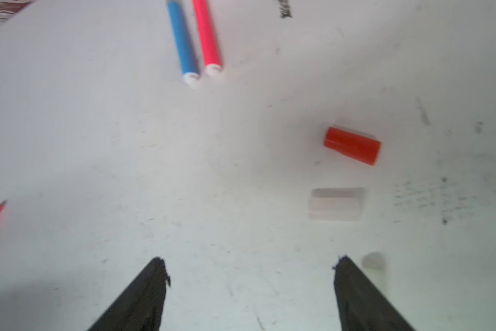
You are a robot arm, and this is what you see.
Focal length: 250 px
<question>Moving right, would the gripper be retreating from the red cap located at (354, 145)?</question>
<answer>nope</answer>
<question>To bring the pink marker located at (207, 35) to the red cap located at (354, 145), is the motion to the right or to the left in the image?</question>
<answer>right</answer>
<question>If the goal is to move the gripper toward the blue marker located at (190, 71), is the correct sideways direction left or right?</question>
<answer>left</answer>
